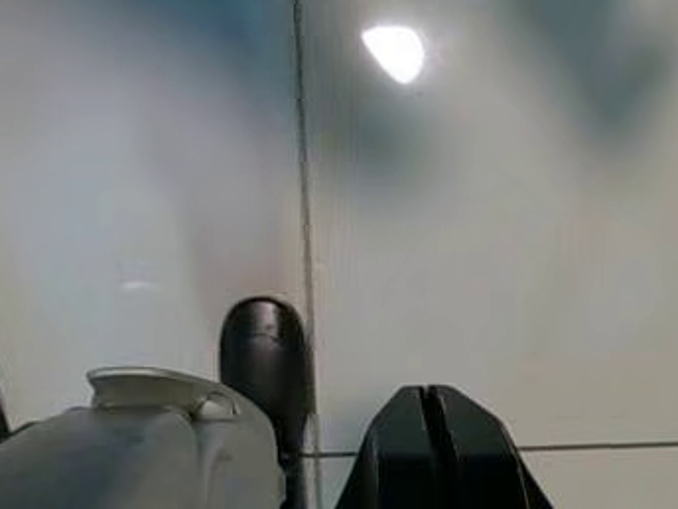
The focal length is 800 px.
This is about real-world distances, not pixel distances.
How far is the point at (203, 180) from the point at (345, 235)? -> 117 millimetres
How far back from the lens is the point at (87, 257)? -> 631 millimetres
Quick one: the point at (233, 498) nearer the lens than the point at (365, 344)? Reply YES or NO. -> YES
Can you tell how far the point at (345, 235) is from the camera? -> 626 millimetres
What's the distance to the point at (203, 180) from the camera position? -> 626 millimetres
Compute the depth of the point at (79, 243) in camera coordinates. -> 631 millimetres
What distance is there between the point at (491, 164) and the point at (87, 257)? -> 322 millimetres
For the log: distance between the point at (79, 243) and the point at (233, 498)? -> 378 millimetres
